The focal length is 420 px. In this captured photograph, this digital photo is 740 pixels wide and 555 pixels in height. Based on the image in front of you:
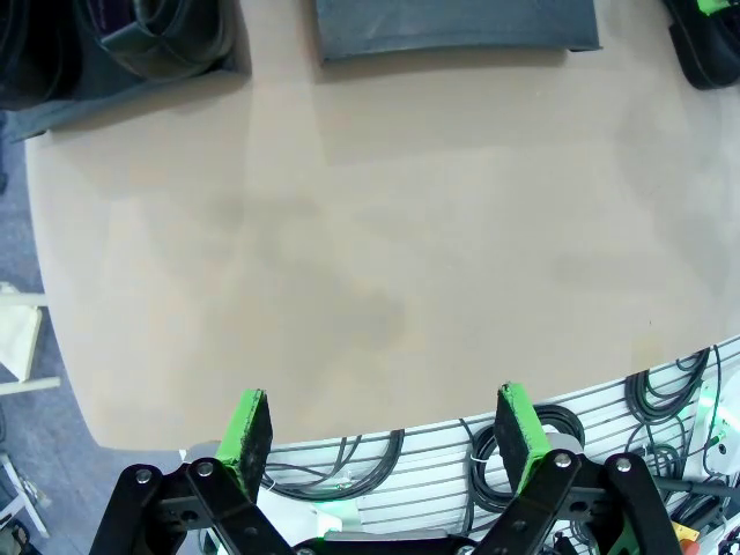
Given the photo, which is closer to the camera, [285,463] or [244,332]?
[244,332]

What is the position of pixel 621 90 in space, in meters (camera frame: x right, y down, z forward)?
(0.239, -0.179, 0.317)

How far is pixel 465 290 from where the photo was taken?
34.5 cm

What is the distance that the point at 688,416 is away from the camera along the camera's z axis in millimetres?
542

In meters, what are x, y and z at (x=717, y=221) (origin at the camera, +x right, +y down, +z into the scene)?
(0.382, -0.064, 0.341)

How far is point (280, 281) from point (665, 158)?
0.39 meters

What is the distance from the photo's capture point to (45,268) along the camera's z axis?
1.087 ft

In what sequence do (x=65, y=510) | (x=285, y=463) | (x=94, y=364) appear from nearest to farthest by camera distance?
(x=94, y=364), (x=285, y=463), (x=65, y=510)

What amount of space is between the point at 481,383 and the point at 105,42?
37.5 cm

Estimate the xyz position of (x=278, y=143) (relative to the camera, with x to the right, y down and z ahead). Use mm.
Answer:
(-73, -109, 320)

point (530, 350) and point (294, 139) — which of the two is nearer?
point (294, 139)

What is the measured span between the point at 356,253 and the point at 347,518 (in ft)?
1.34

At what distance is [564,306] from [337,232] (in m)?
0.21

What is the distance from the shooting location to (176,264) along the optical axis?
33.5 centimetres

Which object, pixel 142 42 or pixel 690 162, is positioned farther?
pixel 690 162

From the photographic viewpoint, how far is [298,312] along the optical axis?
344mm

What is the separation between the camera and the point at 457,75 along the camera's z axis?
0.31 metres

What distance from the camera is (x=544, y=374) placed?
361 mm

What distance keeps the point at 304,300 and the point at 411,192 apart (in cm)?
12.3

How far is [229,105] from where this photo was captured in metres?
0.31

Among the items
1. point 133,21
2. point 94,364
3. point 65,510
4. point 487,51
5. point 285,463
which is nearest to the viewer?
point 133,21

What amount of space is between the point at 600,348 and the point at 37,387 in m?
1.73

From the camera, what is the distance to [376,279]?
34.1 cm
